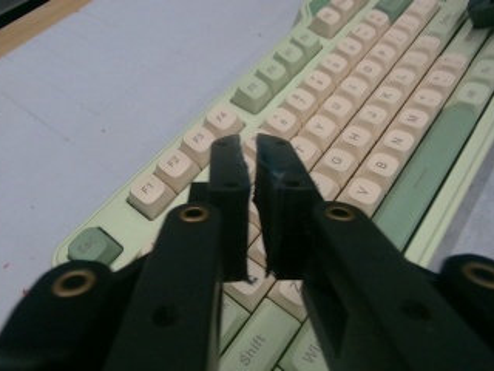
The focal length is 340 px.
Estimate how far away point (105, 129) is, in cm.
24.8
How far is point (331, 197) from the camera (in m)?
0.161
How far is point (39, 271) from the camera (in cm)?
18.9
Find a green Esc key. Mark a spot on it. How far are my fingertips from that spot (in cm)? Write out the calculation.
Where the fingertips would meet: pixel (245, 171), depth ≈ 10.8 cm
Green Esc key: pixel (88, 246), depth ≈ 15.0 cm
Forward = object depth - fingertip depth = 15.0 - 10.8 = 4.2 cm
Right of the fingertips ≈ -6.8 cm
Down from the fingertips ≈ 3.2 cm
Total distance = sqrt(forward^2 + right^2 + down^2) = sqrt(4.2^2 + (-6.8)^2 + 3.2^2) = 8.6 cm
